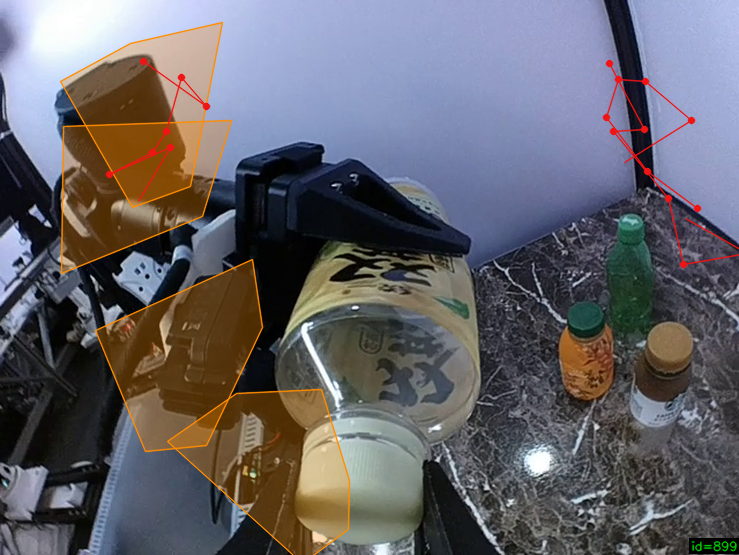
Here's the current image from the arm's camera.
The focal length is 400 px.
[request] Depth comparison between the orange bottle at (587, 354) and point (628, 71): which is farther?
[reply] point (628, 71)
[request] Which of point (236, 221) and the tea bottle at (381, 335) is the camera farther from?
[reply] point (236, 221)
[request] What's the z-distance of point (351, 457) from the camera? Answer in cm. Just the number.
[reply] 8.2
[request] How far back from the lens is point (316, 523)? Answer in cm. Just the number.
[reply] 7.9
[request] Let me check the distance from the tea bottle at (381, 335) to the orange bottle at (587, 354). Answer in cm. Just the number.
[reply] 32.9
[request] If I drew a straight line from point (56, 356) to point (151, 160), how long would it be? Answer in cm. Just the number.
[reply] 374.5
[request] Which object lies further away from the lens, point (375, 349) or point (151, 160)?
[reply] point (151, 160)
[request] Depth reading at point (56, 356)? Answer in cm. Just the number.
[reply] 277.5
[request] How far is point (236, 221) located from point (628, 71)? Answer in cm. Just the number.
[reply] 69.6
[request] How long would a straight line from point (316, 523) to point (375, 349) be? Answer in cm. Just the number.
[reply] 5.3
